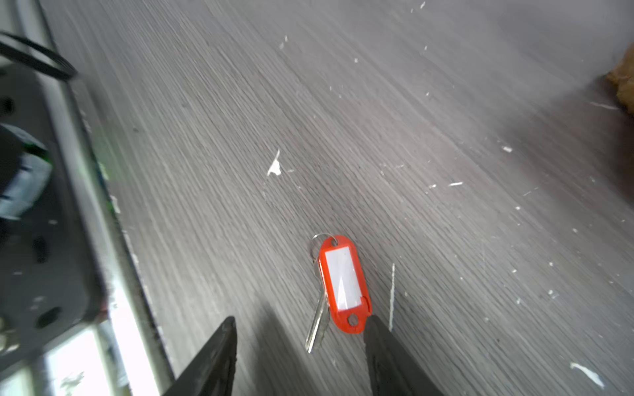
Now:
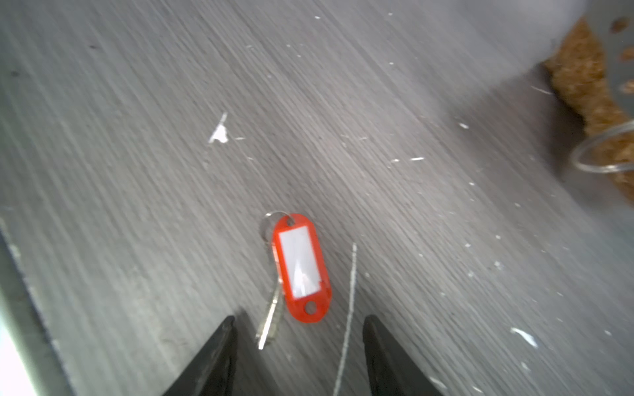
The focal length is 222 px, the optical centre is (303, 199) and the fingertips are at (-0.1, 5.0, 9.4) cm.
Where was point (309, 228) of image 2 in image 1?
[351, 249]
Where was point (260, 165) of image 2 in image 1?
[308, 193]
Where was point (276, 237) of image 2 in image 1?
[322, 255]
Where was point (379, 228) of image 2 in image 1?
[417, 250]
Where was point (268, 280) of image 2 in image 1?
[315, 293]
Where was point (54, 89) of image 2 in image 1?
[159, 139]
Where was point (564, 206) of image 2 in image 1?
out of view
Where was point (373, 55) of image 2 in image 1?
[409, 89]
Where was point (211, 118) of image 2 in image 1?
[268, 155]
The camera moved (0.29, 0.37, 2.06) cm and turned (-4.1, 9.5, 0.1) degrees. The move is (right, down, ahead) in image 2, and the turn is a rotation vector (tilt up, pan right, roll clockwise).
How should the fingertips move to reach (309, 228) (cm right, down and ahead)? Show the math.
Match in image 1: (351, 249)
Lens distortion: small
With the camera's turn undone = (351, 249) rotated by (4.1, -9.5, -0.1) degrees = (313, 232)
Parallax in x = 313 - 309 = 4 px, too small to triangulate
Depth ≈ 11.4 cm
Right of the camera = (x - centre x) * depth / focal length = (309 - 303) * 11.4 / 222 = 0.3 cm
Down from the camera = (y - centre y) * depth / focal length = (228 - 199) * 11.4 / 222 = 1.5 cm
From the fingertips = (right, down, depth) - fingertips = (0.3, 1.5, 11.4) - (-0.1, 5.0, 9.4) = (0.4, -3.5, 2.0) cm
Would closing now pinch that exact spot? no
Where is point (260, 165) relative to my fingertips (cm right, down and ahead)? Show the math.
Match in image 1: (308, 193)
Lens distortion: small, but non-square pixels can throw off triangulation
Depth ≈ 12.7 cm
Right of the camera ≈ -2.4 cm
Down from the camera ≈ -1.8 cm
From the fingertips = (right, down, depth) - fingertips = (-2.4, -1.8, 12.7) - (-0.1, 5.0, 9.4) = (-2.3, -6.8, 3.3) cm
Would closing now pinch that exact spot? no
